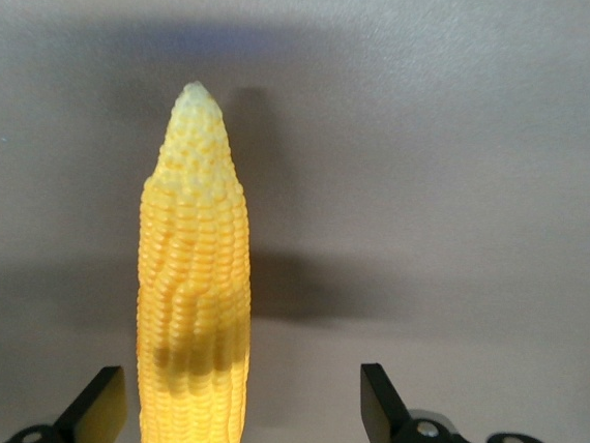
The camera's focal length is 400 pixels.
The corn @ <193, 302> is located 4.3 cm from the end effector's fingertips.
